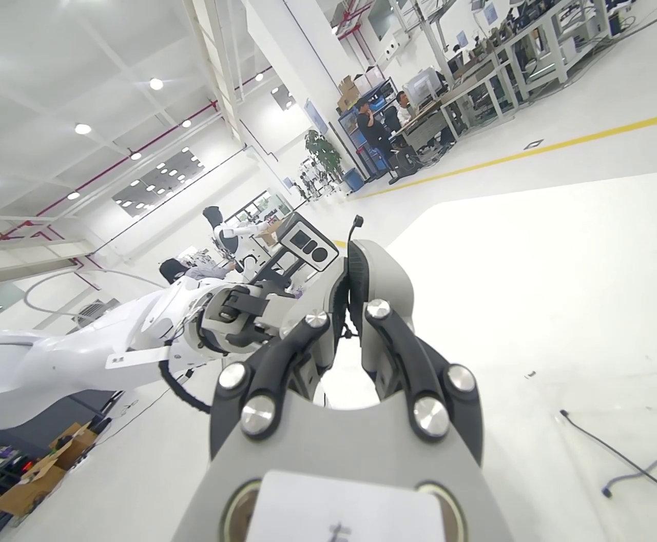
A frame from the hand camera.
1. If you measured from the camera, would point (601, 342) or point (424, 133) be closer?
Point (601, 342).
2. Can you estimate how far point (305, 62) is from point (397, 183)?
Around 8.5 feet.
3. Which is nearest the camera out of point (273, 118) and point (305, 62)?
Point (305, 62).
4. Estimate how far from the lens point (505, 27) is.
Around 9.4 feet.
